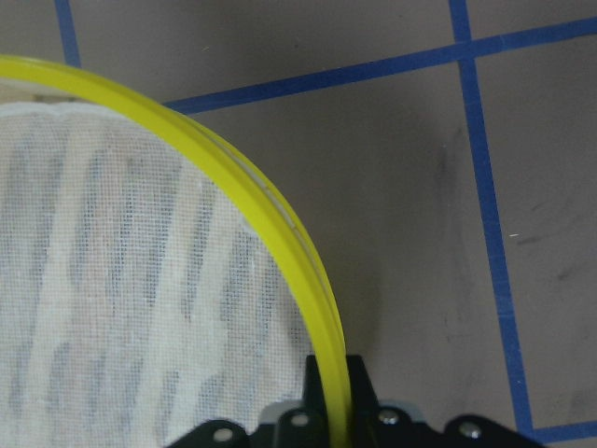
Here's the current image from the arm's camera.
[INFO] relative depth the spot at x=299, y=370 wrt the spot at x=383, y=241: -101mm
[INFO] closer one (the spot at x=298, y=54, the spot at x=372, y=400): the spot at x=372, y=400
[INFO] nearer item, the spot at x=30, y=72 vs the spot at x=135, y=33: the spot at x=30, y=72
